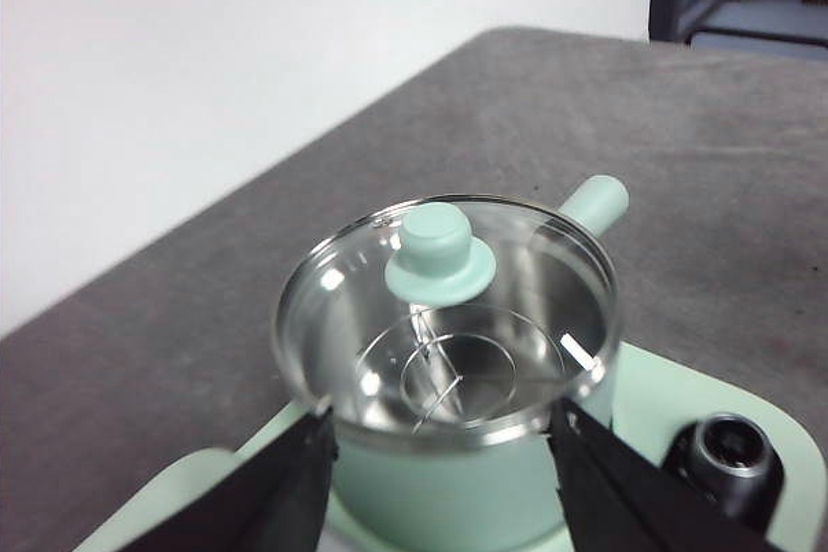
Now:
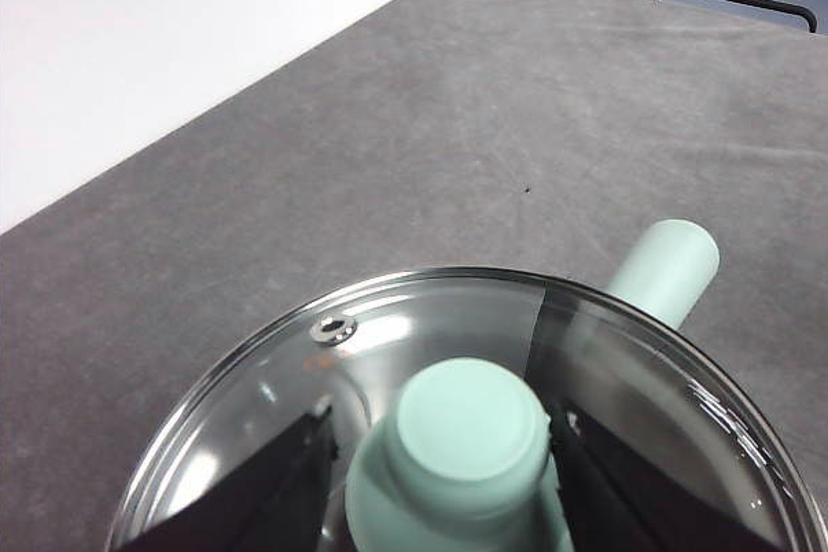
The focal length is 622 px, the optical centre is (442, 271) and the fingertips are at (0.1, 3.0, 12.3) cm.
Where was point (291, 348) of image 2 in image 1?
[364, 230]
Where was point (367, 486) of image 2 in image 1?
[395, 268]
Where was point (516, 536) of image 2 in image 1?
[462, 275]
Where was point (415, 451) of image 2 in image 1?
[409, 230]
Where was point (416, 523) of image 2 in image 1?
[416, 276]
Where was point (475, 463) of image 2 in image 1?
[435, 231]
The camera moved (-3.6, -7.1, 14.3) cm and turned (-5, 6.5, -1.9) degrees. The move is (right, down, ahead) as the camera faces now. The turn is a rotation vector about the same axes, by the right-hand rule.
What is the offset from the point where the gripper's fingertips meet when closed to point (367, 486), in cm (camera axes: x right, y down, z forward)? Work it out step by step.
Same point in image 1: (395, 268)
Lens distortion: small
With the camera's turn undone = (395, 268) rotated by (5, -6.5, 1.9) degrees = (324, 210)
Parallax in y = 210 - 486 = -276 px
Pixels from centre = 210 - 271 = -61 px
Depth = (focal length * move down - pixels from centre * move ahead) / parallax = (622 * (-7.1) - (-61) * 14.3) / (-276) = (-4416.2 - (-872.3)) / (-276) = -3543.9 / (-276) = 12.8 cm
Right of the camera = (x - centre x) * depth / focal length = (367 - 442) * 12.8 / 622 = -1.5 cm
Down from the camera = (y - centre y) * depth / focal length = (486 - 271) * 12.8 / 622 = 4.4 cm
Offset = (right, down, depth) - fingertips = (-1.5, 4.4, 12.8) - (0.1, 3.0, 12.3) = (-1.6, 1.4, 0.5) cm
Would closing now pinch that exact spot? maybe
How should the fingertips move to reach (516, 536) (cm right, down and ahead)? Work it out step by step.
Same point in image 1: (462, 275)
Lens distortion: small
With the camera's turn undone = (462, 275) rotated by (5, -6.5, 1.9) degrees = (392, 220)
Parallax in y = 220 - 536 = -316 px
Pixels from centre = 220 - 271 = -51 px
Depth = (focal length * move down - pixels from centre * move ahead) / parallax = (622 * (-7.1) - (-51) * 14.3) / (-316) = (-4416.2 - (-729.3)) / (-316) = -3686.9 / (-316) = 11.7 cm
Right of the camera = (x - centre x) * depth / focal length = (516 - 442) * 11.7 / 622 = 1.4 cm
Down from the camera = (y - centre y) * depth / focal length = (536 - 271) * 11.7 / 622 = 5.0 cm
Offset = (right, down, depth) - fingertips = (1.4, 5.0, 11.7) - (0.1, 3.0, 12.3) = (1.3, 2.0, -0.6) cm
Would closing now pinch that exact spot? maybe
